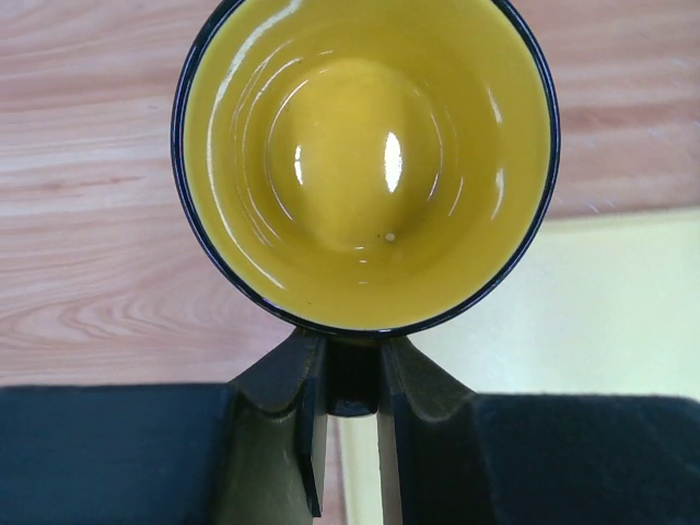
Input: Which one is more in the foreground, the spot at pixel 620,186 or the spot at pixel 426,385?
Output: spot at pixel 426,385
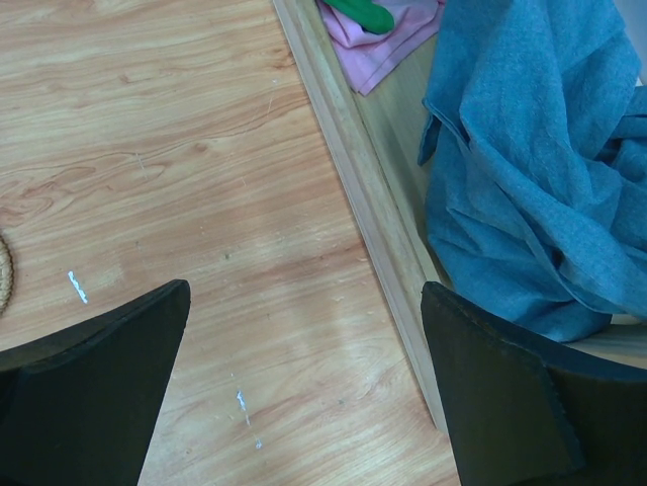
Input: Which one is more in the foreground, the spot at pixel 32,438 or the spot at pixel 66,279?
Output: spot at pixel 32,438
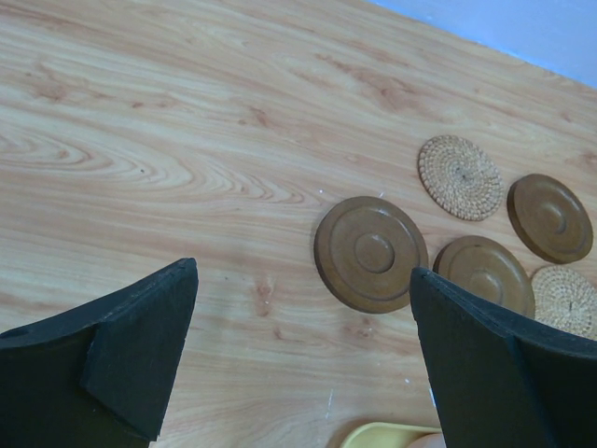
Input: Which one is more in the foreground, the spot at pixel 259,142 or the spot at pixel 555,54?
Output: spot at pixel 259,142
